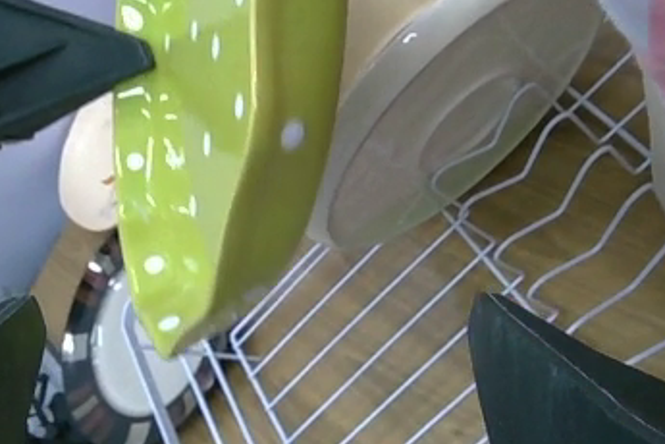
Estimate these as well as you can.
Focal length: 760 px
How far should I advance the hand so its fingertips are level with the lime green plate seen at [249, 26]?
About 4.4 centimetres
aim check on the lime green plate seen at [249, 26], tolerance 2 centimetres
No
